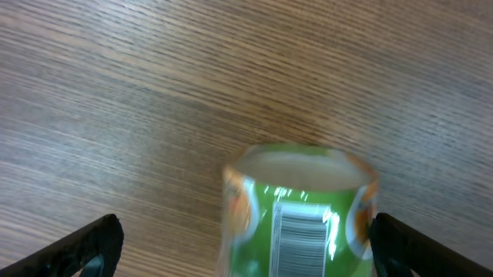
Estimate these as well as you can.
Prompt: Figure out whether the green packet at column 271, row 245 lies left or right of the hand. Format: JSON
Response: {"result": "right"}

Prompt: State the up/down offset of the green packet at column 271, row 245 from the gripper's pointing line in the gripper's frame. In cm, please. Format: JSON Count down as positive.
Response: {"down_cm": 0.6}

